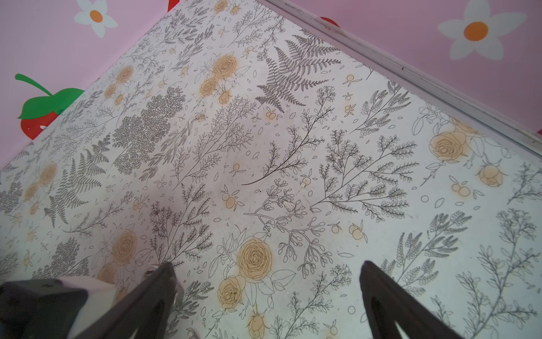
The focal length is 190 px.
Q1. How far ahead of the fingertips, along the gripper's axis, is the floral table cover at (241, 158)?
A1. Around 0.163 m.

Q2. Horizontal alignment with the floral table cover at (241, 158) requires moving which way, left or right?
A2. Left.

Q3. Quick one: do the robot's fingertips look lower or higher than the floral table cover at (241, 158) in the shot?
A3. Lower.

